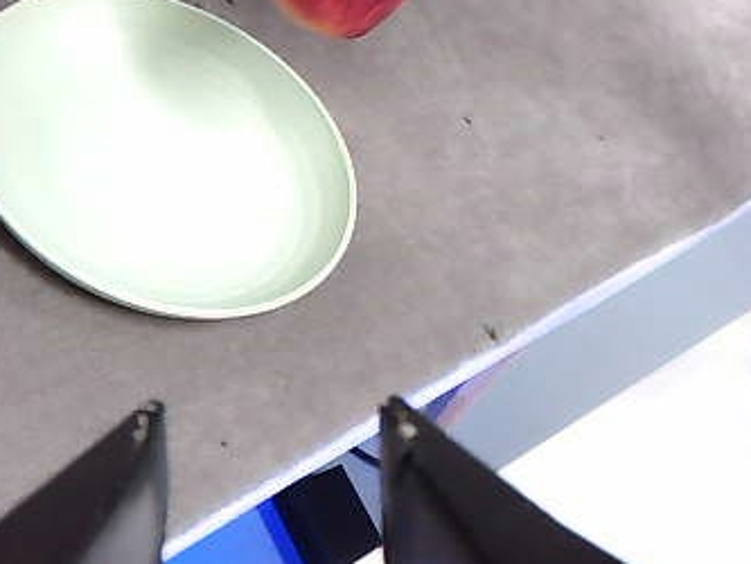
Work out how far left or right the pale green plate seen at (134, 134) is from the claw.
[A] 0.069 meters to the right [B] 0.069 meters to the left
[B] 0.069 meters to the left
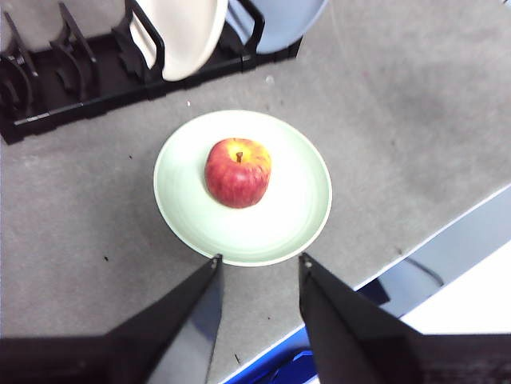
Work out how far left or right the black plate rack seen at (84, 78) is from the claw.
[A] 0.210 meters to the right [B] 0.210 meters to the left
[B] 0.210 meters to the left
